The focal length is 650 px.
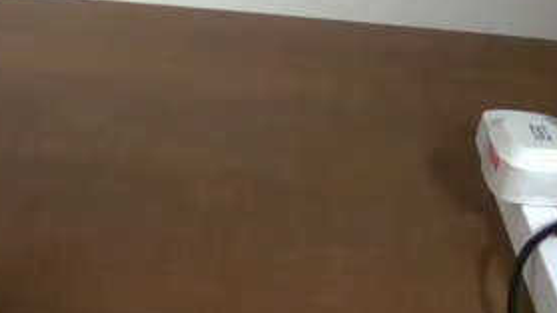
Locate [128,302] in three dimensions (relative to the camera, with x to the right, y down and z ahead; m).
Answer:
(-0.072, 0.069, 0.318)

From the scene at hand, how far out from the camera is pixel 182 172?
1.324 feet

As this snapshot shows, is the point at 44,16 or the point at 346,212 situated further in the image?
the point at 44,16

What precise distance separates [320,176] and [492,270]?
114mm

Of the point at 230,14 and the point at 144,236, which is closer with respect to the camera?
the point at 144,236

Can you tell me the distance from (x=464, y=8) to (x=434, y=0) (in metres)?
0.030

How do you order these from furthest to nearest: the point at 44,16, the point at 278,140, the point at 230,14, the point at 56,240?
the point at 230,14 > the point at 44,16 > the point at 278,140 > the point at 56,240

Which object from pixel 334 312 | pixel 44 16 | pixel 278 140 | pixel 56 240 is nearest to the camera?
pixel 334 312

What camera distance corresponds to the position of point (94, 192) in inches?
14.96

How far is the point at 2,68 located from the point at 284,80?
0.717 feet

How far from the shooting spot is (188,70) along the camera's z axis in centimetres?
51.2

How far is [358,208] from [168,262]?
11.7 centimetres

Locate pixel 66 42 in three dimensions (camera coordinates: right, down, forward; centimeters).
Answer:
(-17.9, -9.6, 53.4)

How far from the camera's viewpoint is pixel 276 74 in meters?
0.518

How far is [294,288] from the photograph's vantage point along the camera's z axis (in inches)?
13.19

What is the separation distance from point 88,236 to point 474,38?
0.411 metres

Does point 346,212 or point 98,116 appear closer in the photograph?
point 346,212

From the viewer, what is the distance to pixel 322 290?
336mm

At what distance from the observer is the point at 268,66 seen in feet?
1.727

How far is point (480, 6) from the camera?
0.604m

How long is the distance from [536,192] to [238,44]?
29.1 centimetres

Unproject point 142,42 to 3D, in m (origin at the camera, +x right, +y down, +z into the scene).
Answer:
(-0.117, -0.098, 0.546)

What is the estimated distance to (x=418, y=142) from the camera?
45.5 cm
